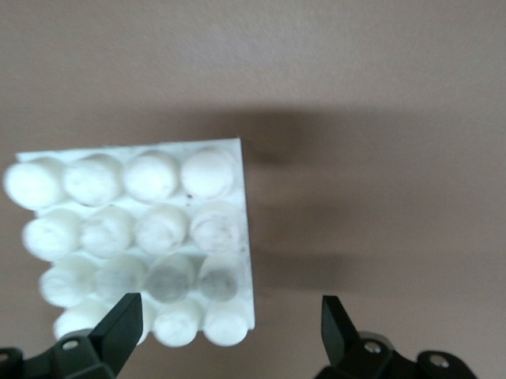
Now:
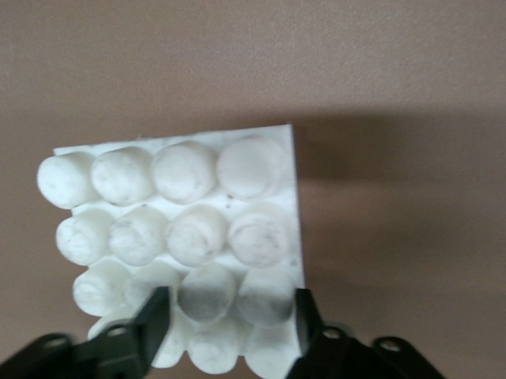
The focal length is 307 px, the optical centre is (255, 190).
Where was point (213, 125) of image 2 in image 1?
[168, 128]
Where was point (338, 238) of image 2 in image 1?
[276, 218]
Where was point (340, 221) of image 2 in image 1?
[277, 205]
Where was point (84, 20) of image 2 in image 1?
[42, 32]
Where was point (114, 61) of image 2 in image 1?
[73, 71]
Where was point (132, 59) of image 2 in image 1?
[91, 70]
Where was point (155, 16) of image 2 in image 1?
[112, 33]
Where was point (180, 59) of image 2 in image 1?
[137, 71]
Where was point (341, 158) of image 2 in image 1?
[276, 154]
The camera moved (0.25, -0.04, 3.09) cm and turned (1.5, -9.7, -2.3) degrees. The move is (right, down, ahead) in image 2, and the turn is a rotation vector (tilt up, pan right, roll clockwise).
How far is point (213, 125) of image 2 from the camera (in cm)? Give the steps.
Match in image 1: (168, 128)
Lens distortion: small
Corrected for the turn = (168, 128) rotated by (-1.5, 9.7, 2.3) degrees = (225, 136)
Parallax in x = 225 − 213 = 12 px
Pixels from centre = 225 − 255 = -30 px
Depth = (focal length × move right − pixels from centre × move ahead) ÷ parallax = (307 × 0.25 − (-30) × 3.09) ÷ 12 = (76.75 − (-92.7)) ÷ 12 = 169.45 ÷ 12 = 14.1 cm
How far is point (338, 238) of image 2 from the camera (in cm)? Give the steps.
Match in image 1: (276, 218)
Lens distortion: small
Corrected for the turn = (276, 218) rotated by (-1.5, 9.7, 2.3) degrees = (328, 229)
Parallax in x = 328 − 338 = -10 px
Pixels from centre = 328 − 255 = 73 px
Depth = (focal length × move right − pixels from centre × move ahead) ÷ parallax = (307 × 0.25 − 73 × 3.09) ÷ (-10) = (76.75 − 225.57) ÷ (-10) = -148.82 ÷ (-10) = 14.9 cm
